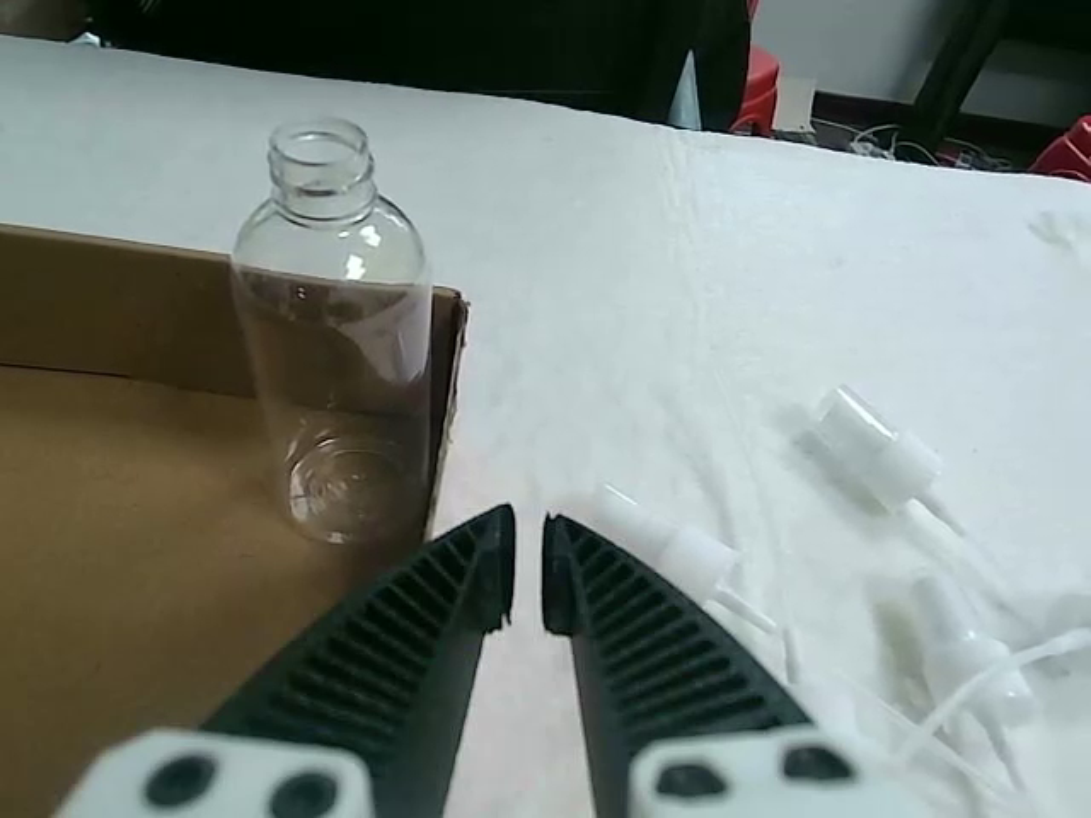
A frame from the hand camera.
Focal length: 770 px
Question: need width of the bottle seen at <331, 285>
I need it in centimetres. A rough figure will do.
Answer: 4 centimeters

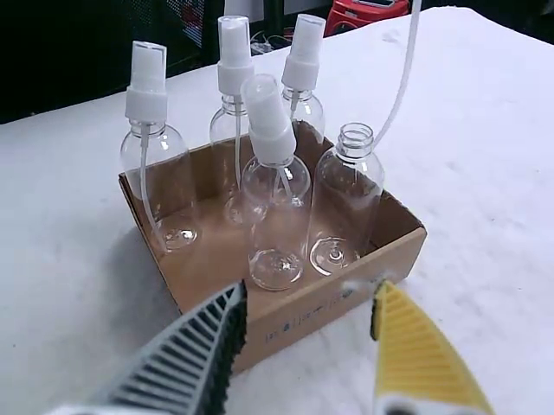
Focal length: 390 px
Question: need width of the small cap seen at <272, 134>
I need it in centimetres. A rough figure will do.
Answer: 2 centimeters

